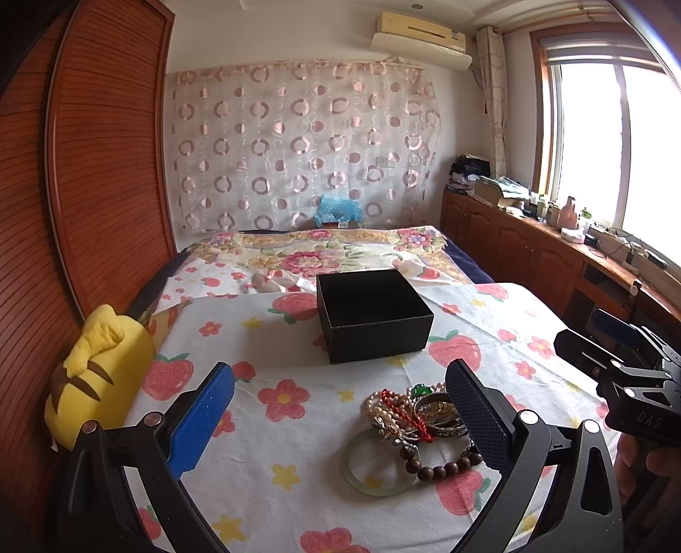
> Measure how much further back the surface at [447, 220] is relative to the cluttered wooden cabinet at [553, 247].
43 inches
> How far off is the strawberry-print cloth at [298, 426] from whoever took this picture?
9 inches
> What is the depth value of the floral blanket at [324, 255]?
50 inches
> What is the Euclidean distance between the cluttered wooden cabinet at [553, 247] and the strawberry-print cloth at [298, 426]?
60 inches
> What is the depth value of the surface at [554, 251]?
42 inches
> Work out how far the floral blanket at [324, 255] is from the surface at [319, 326].
37 inches
